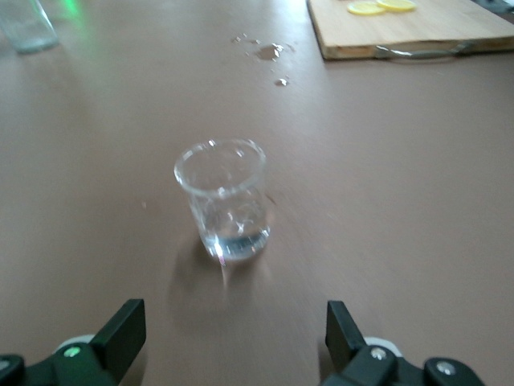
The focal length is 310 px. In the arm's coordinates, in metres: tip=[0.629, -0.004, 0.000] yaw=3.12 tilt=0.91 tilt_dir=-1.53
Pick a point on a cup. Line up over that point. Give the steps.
Cup: pixel (220, 173)
Spot straight below the gripper: (239, 310)
Offset right in the image ≈ -0.018 m
Offset up in the image ≈ 0.115 m
Image right, in the arm's axes = (cos(yaw), sin(yaw)) = (cos(3.12), sin(3.12)) = (-1.000, 0.022)
Image up, in the arm's axes = (-sin(yaw), cos(yaw)) = (-0.022, -1.000)
Move = offset right × image right + offset up × image up = -0.018 × (-1.000, 0.022) + 0.115 × (-0.022, -1.000) = (0.015, -0.115) m
New position = tip + move = (0.629, -0.004) + (0.015, -0.115) = (0.644, -0.119) m
Distance to move = √(0.015² + (-0.115)²) = 0.116 m
Lined up already (within 0.02 m)? 0.116 ≥ 0.02, so no
